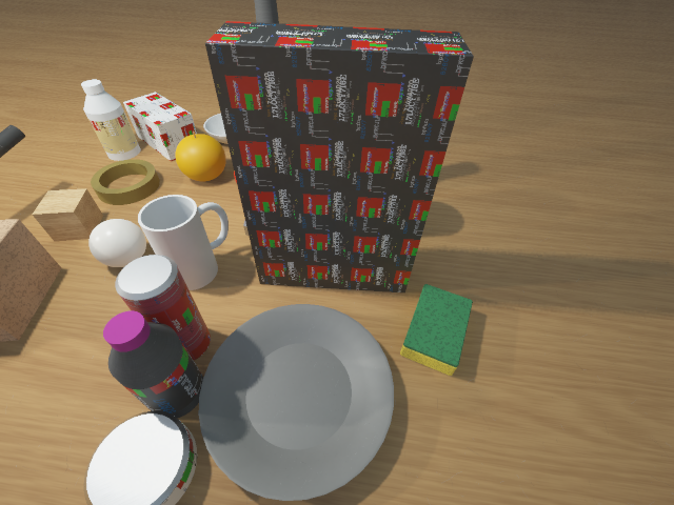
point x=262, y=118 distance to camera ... 11.7 in
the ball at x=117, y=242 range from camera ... 17.5 in
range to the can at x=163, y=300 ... 12.2 in
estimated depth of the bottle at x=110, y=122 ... 24.2 in
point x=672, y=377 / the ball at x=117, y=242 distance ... 27.2 in
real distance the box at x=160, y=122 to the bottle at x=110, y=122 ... 3.4 in
